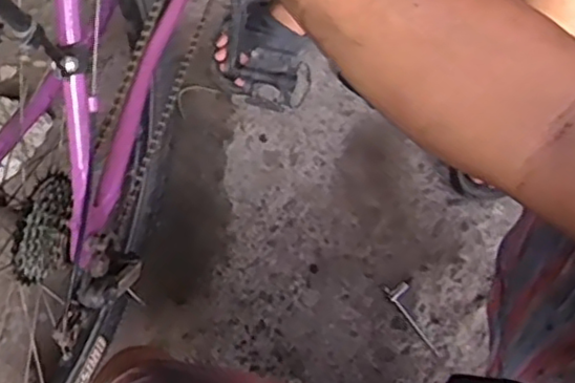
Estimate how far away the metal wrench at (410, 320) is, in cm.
95.2
